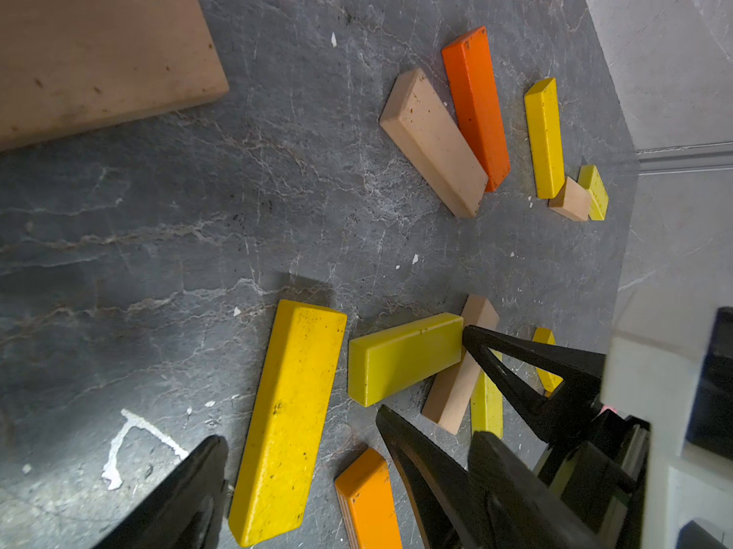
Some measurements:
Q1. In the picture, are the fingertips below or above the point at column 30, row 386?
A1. below

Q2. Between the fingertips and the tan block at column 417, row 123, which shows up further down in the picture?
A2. the fingertips

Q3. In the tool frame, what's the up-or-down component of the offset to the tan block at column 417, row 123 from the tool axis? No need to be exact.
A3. 8 centimeters up

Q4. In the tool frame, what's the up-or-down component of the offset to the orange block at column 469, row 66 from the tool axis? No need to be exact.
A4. 10 centimeters up

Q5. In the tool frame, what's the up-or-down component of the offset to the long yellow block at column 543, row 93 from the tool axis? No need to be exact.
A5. 9 centimeters up

